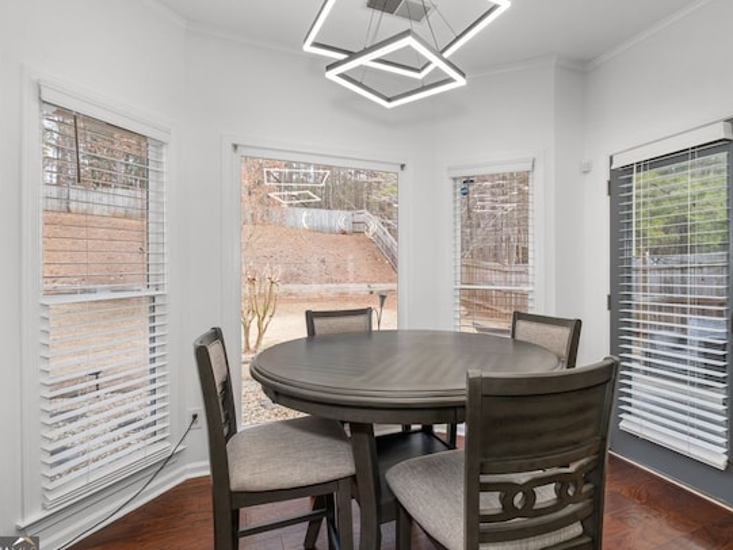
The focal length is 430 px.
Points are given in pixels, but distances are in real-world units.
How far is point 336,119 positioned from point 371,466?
251cm

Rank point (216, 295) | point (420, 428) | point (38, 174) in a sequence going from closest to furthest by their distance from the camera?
point (38, 174), point (420, 428), point (216, 295)

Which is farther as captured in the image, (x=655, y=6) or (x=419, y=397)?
(x=655, y=6)

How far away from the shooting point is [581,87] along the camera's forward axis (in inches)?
125

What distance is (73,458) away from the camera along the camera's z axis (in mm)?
2119

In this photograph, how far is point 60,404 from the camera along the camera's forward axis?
6.71ft

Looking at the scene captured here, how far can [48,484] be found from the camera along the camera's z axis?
2001 mm

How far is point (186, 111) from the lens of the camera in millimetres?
2762

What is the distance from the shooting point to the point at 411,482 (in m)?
1.42

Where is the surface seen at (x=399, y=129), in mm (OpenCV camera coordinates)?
(265, -1159, 3409)

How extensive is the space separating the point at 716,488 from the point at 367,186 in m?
2.92

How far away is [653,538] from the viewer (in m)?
1.99

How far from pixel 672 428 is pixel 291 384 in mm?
2404

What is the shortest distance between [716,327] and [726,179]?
0.81 meters

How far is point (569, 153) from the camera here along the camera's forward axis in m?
3.13

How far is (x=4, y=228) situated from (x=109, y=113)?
2.59 feet

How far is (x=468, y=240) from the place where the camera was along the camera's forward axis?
3455mm

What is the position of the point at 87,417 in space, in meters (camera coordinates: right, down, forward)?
(-1.37, 0.70, 2.18)

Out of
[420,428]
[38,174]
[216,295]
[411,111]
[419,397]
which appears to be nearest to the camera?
[419,397]

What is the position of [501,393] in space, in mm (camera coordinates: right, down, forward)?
(325, 283, 1009)

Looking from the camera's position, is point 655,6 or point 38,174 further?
point 655,6

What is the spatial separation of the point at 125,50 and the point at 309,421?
2.20m

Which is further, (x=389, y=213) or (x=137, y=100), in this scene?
(x=389, y=213)
